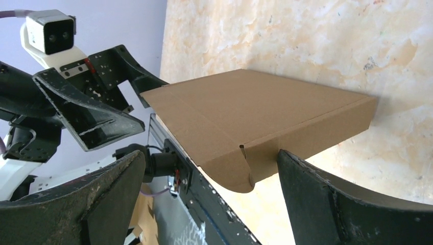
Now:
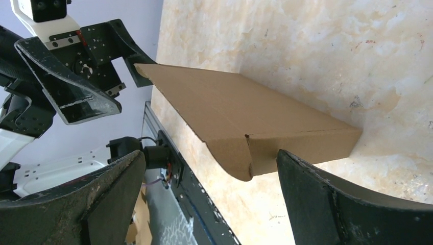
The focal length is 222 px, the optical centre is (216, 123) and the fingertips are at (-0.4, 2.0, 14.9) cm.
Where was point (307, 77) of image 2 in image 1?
[316, 51]
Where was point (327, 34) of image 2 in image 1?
[332, 6]
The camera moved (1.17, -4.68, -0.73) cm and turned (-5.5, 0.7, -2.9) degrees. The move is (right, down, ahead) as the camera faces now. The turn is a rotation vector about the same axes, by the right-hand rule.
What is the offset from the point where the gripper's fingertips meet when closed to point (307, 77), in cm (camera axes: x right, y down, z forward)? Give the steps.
Match in image 1: (316, 51)
Lens distortion: small
With the camera's turn undone = (316, 51) rotated by (5.5, -0.7, 2.9) degrees = (320, 32)
Disparity in y = 32 - 77 = -45 px
Pixels from centre = 32 - 123 = -91 px
Depth = (focal length * move down - pixels from centre * move ahead) / disparity = (222 * (-4.68) - (-91) * (-0.73)) / (-45) = (-1038.96 - 66.43) / (-45) = -1105.39 / (-45) = 24.6 cm
Right of the camera = (x - centre x) * depth / focal length = (307 - 216) * 24.6 / 222 = 10.1 cm
Down from the camera = (y - centre y) * depth / focal length = (77 - 123) * 24.6 / 222 = -5.1 cm
Offset = (right, down, depth) - fingertips = (10.1, -5.1, 24.6) - (-0.4, 2.0, 14.9) = (10.5, -7.1, 9.7) cm
Is that point where the fingertips would close? no
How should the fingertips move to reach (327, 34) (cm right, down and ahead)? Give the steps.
Match in image 1: (332, 6)
Lens distortion: small
With the camera's turn undone = (332, 6) rotated by (5.5, -0.7, 2.9) degrees = (342, -15)
Disparity in y = -15 - 34 = -49 px
Pixels from centre = -15 - 123 = -138 px
Depth = (focal length * move down - pixels from centre * move ahead) / disparity = (222 * (-4.68) - (-138) * (-0.73)) / (-49) = (-1038.96 - 100.74) / (-49) = -1139.7 / (-49) = 23.3 cm
Right of the camera ≈ 11.8 cm
Down from the camera ≈ -9.5 cm
Offset = (right, down, depth) - fingertips = (11.8, -9.5, 23.3) - (-0.4, 2.0, 14.9) = (12.2, -11.5, 8.4) cm
Is that point where the fingertips would close? no
